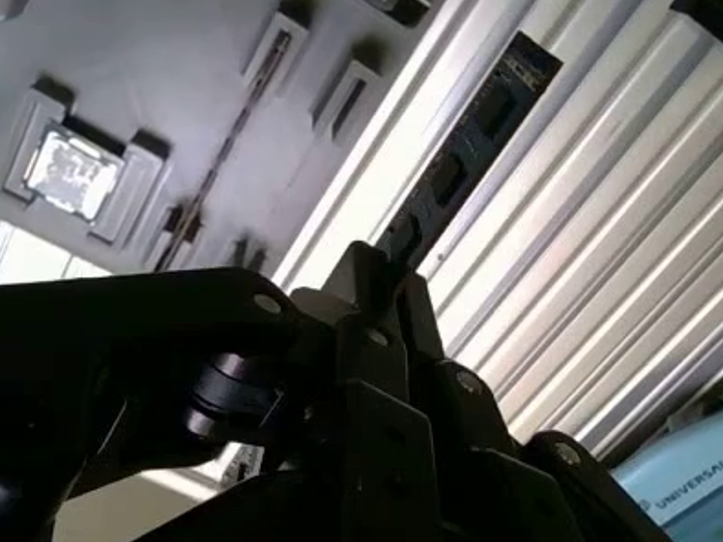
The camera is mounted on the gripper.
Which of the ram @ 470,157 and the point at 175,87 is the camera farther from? the point at 175,87
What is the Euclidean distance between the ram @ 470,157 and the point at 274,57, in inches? 7 inches
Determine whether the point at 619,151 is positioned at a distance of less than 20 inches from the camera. yes
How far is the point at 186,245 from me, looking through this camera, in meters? 0.35 meters
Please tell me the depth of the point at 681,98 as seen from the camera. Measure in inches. 13 inches
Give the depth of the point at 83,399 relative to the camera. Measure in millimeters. 76 millimeters
